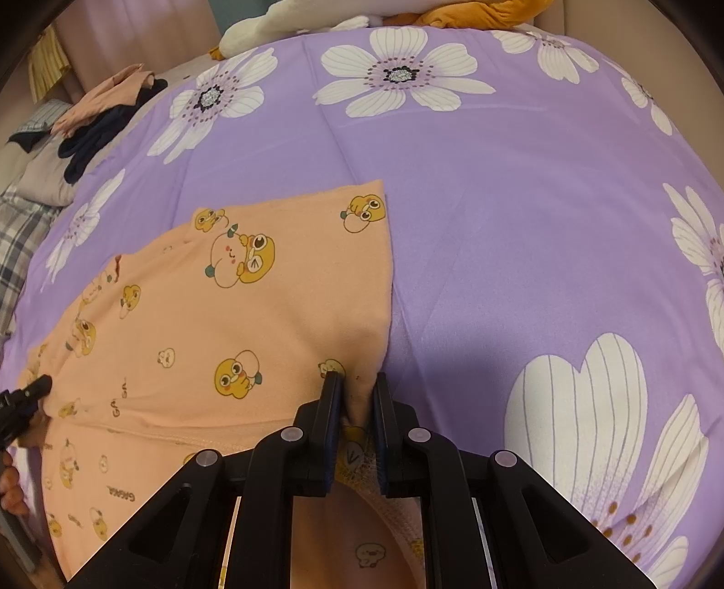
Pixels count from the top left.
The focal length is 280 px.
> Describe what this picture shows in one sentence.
Black gripper jaws are at a peach garment printed with yellow cartoon characters, lying on a purple cover with large white flowers.
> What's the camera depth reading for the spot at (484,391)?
4.0 inches
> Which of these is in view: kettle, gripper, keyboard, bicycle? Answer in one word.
Gripper
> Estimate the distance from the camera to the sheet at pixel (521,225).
5.5 inches
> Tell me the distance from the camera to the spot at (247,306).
5.3 inches
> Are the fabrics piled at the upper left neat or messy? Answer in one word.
Messy
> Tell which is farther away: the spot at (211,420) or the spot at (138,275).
the spot at (138,275)
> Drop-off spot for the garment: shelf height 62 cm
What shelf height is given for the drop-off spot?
62 cm
